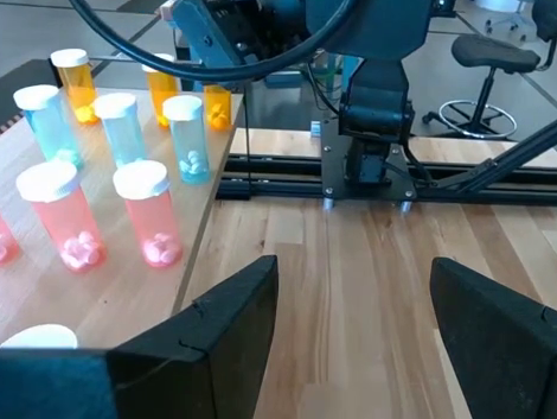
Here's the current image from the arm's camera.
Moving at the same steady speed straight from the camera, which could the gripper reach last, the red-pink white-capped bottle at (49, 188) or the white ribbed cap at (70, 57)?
the white ribbed cap
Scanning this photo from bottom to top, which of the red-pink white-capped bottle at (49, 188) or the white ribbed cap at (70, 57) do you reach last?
the white ribbed cap
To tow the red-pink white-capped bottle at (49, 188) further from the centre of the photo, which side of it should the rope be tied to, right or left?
left
